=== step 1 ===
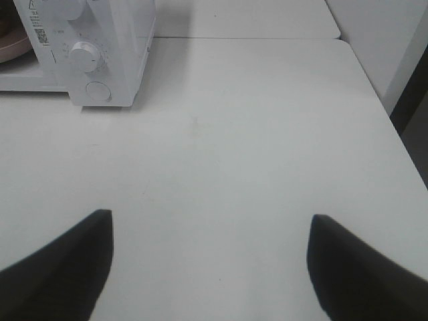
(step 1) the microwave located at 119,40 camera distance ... 17.8 in.
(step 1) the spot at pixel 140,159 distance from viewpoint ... 18.5 in.
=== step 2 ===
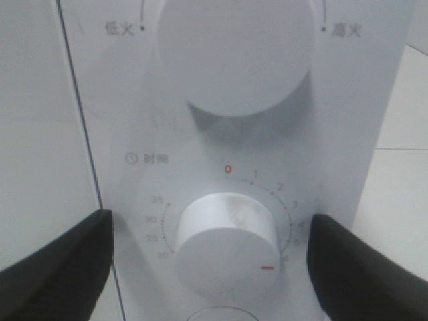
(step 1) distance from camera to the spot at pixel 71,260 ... 3.4 in.
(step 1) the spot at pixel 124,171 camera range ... 17.9 in.
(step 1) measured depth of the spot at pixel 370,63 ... 23.8 in.
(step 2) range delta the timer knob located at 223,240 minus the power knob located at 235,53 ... 1.2 in.
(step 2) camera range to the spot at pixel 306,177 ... 4.5 in.
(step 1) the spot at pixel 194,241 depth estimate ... 15.0 in.
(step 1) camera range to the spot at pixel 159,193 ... 16.9 in.
